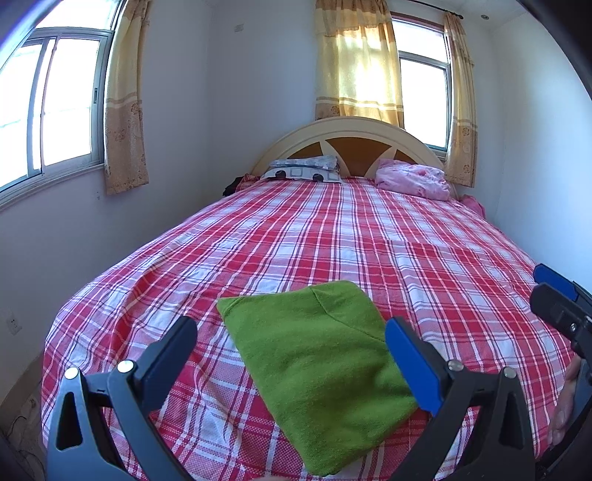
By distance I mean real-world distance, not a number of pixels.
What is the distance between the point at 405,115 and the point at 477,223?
1256 millimetres

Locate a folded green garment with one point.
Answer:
[318,355]

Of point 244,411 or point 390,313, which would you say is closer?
point 244,411

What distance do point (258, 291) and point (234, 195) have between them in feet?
2.926

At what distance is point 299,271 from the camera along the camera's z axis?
50.3 centimetres

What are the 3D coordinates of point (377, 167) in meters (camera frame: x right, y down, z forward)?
(0.746, -0.716, 1.705)

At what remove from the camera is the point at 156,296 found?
1.288 ft

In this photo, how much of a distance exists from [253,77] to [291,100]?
462 millimetres

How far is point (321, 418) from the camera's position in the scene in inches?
6.92

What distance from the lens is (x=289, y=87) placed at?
1.633m

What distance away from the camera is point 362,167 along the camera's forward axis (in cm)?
174.7

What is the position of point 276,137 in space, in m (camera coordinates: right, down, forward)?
(-0.114, -1.028, 1.850)

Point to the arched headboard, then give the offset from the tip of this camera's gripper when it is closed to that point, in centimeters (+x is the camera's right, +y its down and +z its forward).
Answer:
[352,137], offset (52.2, -98.4, 151.9)

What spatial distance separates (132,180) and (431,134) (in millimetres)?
2390

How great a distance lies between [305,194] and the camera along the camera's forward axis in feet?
3.827

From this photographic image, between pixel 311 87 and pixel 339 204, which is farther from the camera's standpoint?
pixel 311 87

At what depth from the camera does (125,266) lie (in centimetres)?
49.3

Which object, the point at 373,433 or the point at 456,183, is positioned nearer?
the point at 373,433

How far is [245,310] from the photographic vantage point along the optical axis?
32.2cm

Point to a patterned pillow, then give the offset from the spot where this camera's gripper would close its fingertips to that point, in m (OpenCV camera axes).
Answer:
(303, 172), offset (0.109, -0.611, 1.436)

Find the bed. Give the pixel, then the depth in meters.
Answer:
(370, 237), 0.664 meters
